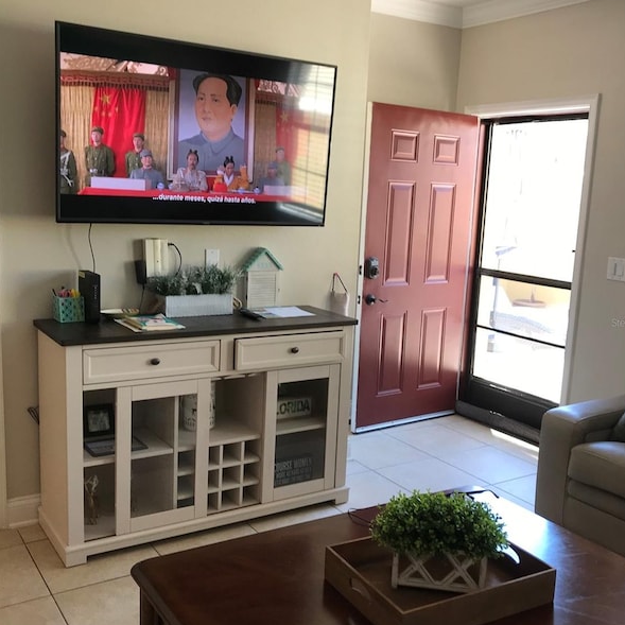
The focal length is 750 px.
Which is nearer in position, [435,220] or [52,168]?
[52,168]

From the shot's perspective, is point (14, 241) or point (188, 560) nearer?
point (188, 560)

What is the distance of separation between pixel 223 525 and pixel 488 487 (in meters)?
1.38

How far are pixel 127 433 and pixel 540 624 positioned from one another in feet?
5.56

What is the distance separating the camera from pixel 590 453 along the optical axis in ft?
9.58

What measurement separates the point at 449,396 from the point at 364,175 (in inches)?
62.2

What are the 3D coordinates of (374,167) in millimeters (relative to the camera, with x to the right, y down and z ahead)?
(345, -813, 4216)

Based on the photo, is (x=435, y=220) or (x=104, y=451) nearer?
(x=104, y=451)

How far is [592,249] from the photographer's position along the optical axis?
3927 millimetres

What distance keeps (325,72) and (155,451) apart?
182cm

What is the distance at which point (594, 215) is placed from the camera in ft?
12.8

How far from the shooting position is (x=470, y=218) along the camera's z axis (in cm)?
469

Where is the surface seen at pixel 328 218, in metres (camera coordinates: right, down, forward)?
(0.08, -0.46, 3.70)

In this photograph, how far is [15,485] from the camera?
309 cm

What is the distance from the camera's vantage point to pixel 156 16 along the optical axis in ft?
10.1

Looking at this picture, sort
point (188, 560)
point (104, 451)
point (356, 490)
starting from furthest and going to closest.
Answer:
point (356, 490) → point (104, 451) → point (188, 560)

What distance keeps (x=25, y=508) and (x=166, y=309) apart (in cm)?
101

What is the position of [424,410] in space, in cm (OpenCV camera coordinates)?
(71, 62, 475)

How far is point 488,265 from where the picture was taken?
15.6ft

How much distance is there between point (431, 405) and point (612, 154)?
1.86 m

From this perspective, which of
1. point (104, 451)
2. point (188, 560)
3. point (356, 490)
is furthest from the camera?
point (356, 490)

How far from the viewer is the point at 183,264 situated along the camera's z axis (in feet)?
10.9

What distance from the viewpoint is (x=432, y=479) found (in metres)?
3.79
